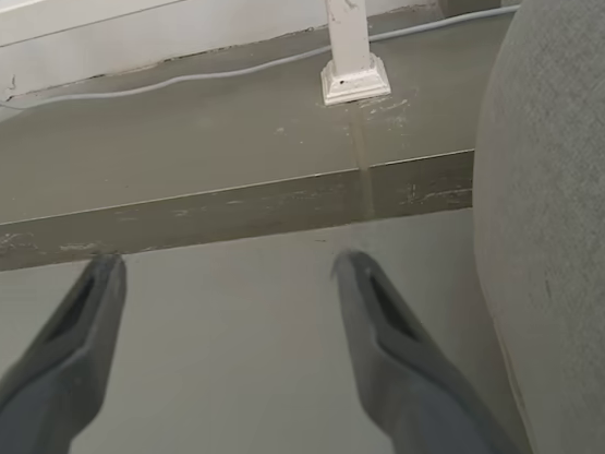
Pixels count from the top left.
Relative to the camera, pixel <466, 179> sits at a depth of 532 mm.
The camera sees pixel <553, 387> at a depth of 243 mm.
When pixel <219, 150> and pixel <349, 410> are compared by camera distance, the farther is pixel <219, 150>.
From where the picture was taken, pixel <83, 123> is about 685 mm away.
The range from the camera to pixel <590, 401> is 206 mm.
